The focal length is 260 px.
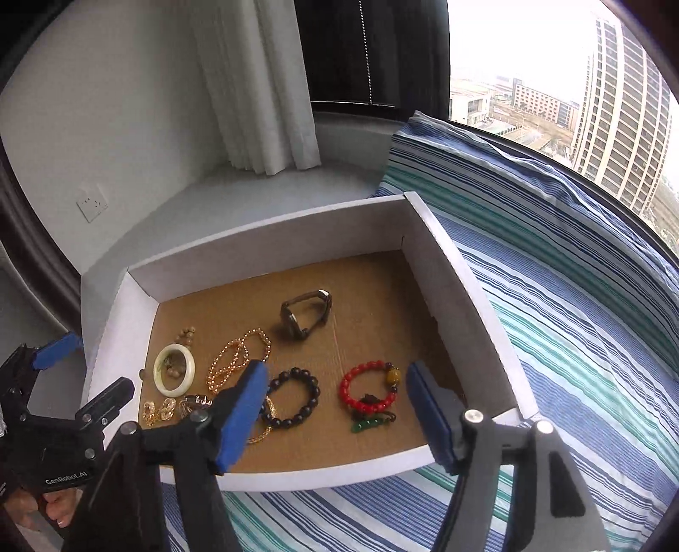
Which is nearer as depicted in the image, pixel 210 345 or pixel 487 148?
pixel 210 345

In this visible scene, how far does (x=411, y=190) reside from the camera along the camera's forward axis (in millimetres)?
525

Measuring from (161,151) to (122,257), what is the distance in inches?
15.29

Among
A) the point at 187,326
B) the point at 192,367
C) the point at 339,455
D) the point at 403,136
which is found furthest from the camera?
the point at 403,136

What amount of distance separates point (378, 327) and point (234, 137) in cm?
73.9

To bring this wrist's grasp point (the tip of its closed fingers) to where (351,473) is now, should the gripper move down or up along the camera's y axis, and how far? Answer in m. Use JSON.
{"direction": "down", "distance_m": 0.090}

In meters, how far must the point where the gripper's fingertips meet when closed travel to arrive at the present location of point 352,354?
0.20

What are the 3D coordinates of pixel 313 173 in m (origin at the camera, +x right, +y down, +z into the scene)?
(-0.062, -0.333, 0.667)

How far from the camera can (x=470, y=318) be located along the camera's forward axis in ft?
0.81

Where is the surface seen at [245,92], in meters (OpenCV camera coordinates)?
(-0.230, -0.515, 0.495)

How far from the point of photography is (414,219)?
0.35 meters

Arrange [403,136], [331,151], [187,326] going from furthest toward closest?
[331,151]
[403,136]
[187,326]

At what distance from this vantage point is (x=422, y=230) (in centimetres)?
33.3

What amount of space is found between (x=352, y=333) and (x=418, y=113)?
524mm

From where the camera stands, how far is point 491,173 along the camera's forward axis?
40.1 centimetres

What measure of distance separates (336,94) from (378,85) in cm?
16.8

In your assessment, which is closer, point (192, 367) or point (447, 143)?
point (192, 367)

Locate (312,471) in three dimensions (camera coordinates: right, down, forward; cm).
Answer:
(-1.7, 12.7, 15.6)

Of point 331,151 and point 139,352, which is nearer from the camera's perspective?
point 139,352

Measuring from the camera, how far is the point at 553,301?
34.1 cm

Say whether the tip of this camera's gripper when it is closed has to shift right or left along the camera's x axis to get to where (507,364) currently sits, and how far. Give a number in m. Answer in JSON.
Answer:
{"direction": "right", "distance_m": 0.155}

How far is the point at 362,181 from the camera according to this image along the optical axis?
604 millimetres

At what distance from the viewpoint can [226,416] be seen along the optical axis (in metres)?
0.08

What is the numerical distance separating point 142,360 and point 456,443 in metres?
0.45

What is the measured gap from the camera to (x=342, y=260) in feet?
1.41

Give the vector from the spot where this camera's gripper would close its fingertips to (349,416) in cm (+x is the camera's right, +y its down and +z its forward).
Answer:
(1.4, 10.3, 14.5)

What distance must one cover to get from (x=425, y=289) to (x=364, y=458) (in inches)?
9.39
